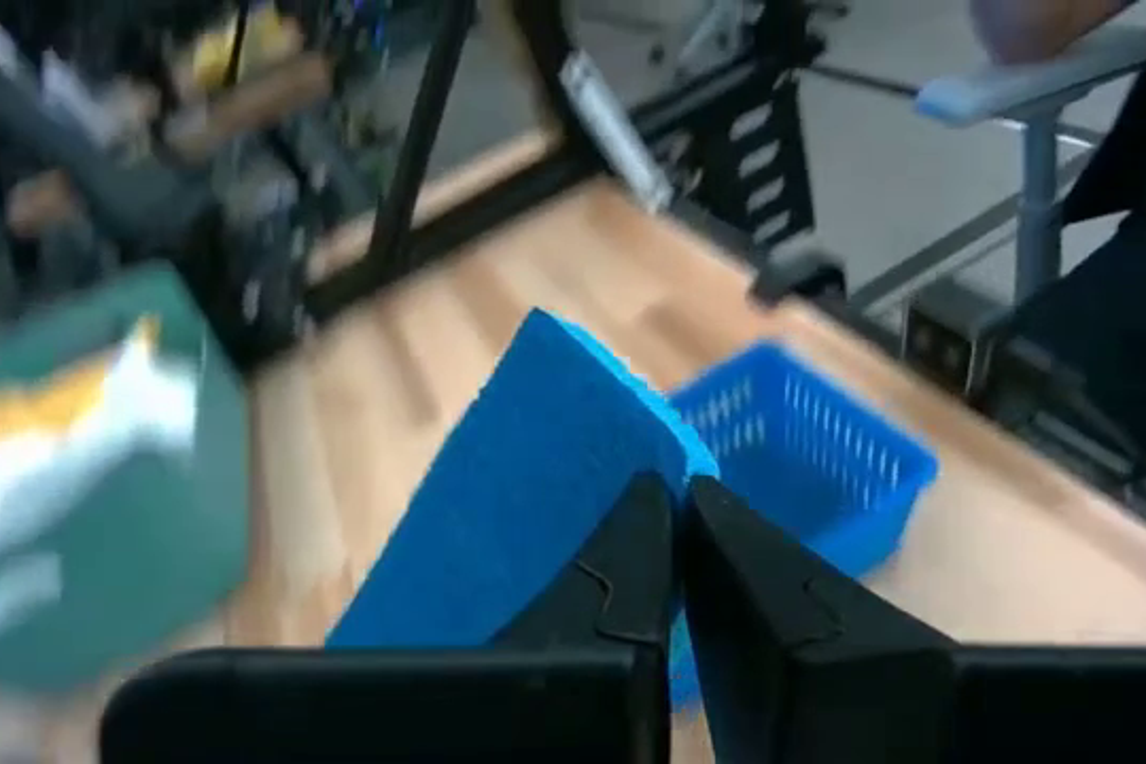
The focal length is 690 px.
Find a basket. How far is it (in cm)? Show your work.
Pixel: (828, 470)
Edge pixels: (699, 378), (904, 525)
Apparent span = √((904 - 699)² + (525 - 378)²) = 252 px
Physical span ≈ 11.3 cm
Distance = focal length × physical span / apparent span = 690 × 11.3 / 252 = 30.9 cm
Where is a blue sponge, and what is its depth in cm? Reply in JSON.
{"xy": [567, 427], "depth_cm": 13.3}
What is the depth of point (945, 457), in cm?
32.8
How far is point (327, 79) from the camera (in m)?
1.717
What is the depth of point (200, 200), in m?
0.551
